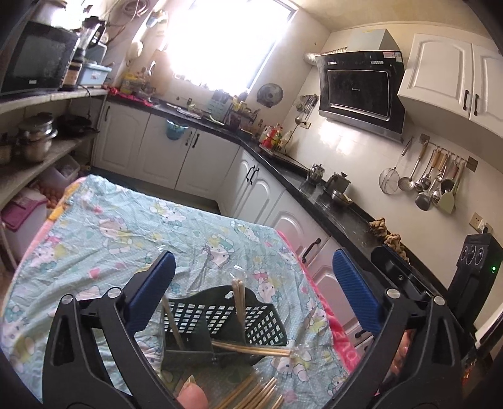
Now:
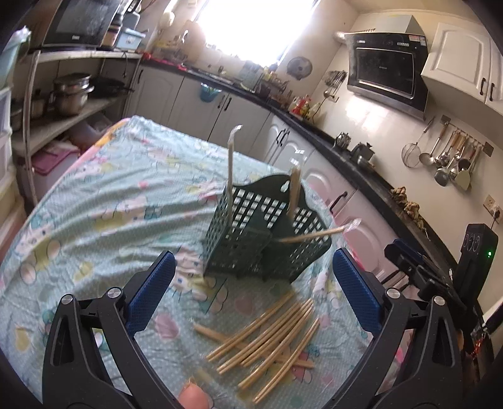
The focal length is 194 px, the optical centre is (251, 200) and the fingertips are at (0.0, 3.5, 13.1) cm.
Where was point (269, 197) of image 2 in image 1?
[213, 305]
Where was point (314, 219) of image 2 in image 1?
[270, 311]
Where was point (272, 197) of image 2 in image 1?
[217, 305]
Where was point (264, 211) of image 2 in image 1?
[210, 317]
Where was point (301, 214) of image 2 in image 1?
[254, 310]
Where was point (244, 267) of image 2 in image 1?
[199, 361]
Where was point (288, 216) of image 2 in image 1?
[237, 319]
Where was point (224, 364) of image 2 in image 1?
out of view
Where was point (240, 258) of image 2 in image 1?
[194, 357]
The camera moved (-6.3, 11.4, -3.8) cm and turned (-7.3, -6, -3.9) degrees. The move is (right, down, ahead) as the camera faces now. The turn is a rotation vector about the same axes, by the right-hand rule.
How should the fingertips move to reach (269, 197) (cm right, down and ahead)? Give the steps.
Same point in image 1: (213, 305)
Lens distortion: too large to triangulate
Estimated depth ≈ 29.5 cm
Right of the camera ≈ 2.8 cm
Down from the camera ≈ -0.6 cm
Offset = (right, down, depth) − fingertips = (2.8, -0.6, 29.5) − (0.0, 3.5, 13.1) = (2.8, -4.1, 16.4) cm
Between the fingers? no
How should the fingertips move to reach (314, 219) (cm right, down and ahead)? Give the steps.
Same point in image 1: (270, 311)
Lens distortion: too large to triangulate
Estimated depth ≈ 33.3 cm
Right of the camera ≈ 11.4 cm
Down from the camera ≈ 3.3 cm
Offset = (right, down, depth) − fingertips = (11.4, 3.3, 33.3) − (0.0, 3.5, 13.1) = (11.4, -0.2, 20.2) cm
Between the fingers? no
